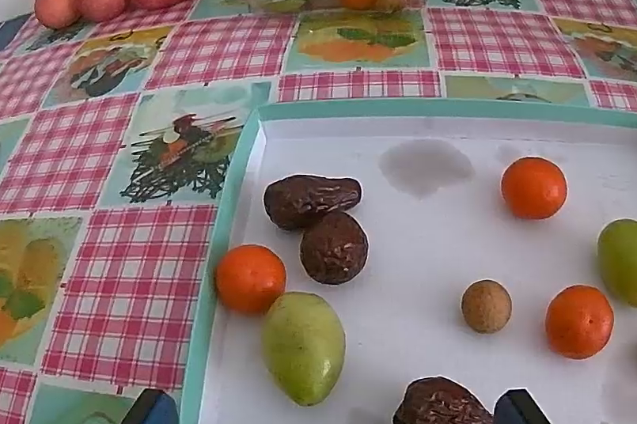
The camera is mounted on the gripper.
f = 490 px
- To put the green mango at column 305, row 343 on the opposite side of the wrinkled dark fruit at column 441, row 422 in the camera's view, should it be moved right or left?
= right
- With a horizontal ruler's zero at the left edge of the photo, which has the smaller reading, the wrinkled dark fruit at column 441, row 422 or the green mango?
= the green mango
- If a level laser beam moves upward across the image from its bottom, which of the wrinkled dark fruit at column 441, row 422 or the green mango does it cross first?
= the wrinkled dark fruit
